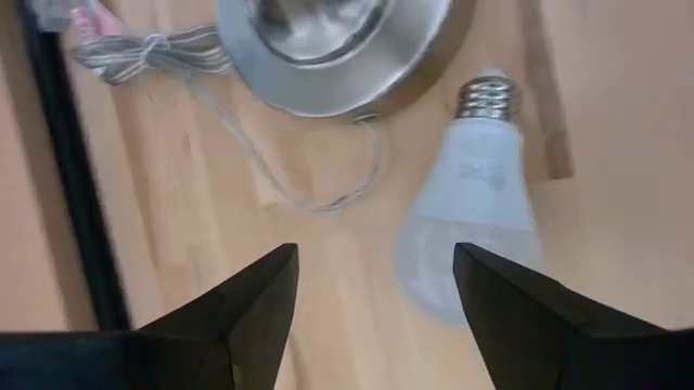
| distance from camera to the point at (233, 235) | 10in |
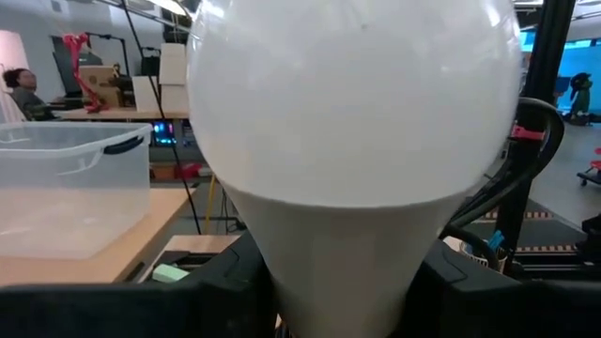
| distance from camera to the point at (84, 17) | 170in |
